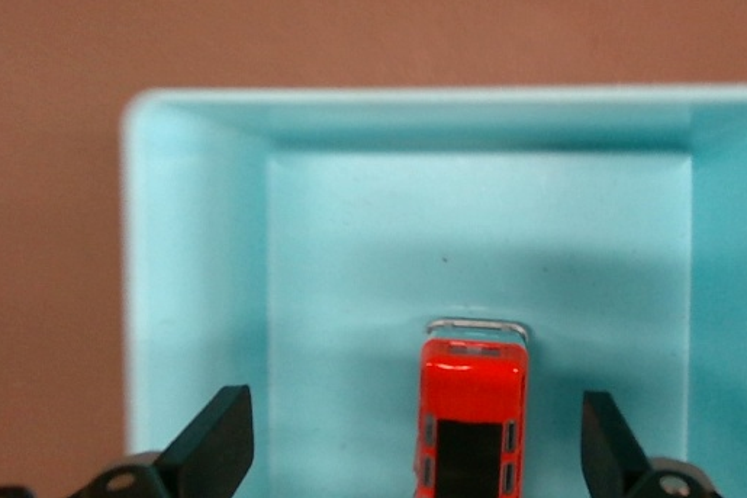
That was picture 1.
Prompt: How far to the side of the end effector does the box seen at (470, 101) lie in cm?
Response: 1.6 cm to the right

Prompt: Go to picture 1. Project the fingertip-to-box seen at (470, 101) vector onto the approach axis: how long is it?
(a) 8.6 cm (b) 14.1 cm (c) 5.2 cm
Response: c

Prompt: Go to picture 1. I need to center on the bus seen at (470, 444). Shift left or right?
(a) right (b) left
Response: a

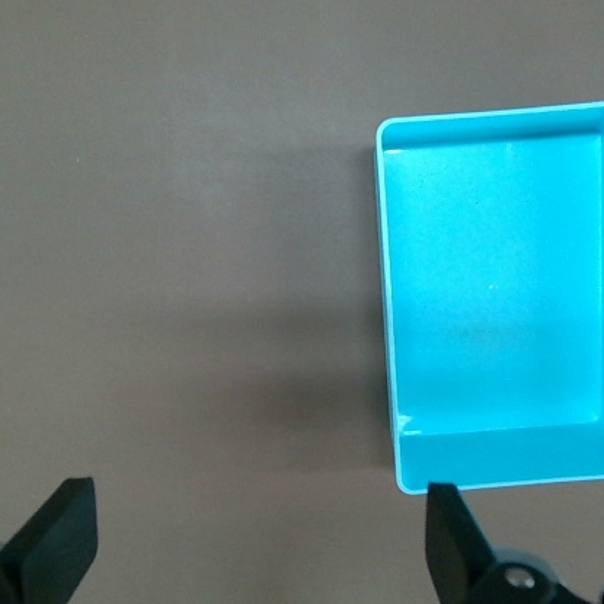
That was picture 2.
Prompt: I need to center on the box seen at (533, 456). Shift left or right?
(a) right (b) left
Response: a

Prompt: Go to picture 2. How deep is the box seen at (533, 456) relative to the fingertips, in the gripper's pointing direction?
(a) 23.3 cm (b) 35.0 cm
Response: b

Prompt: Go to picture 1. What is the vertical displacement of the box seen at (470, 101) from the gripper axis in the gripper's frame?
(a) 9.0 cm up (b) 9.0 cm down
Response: a

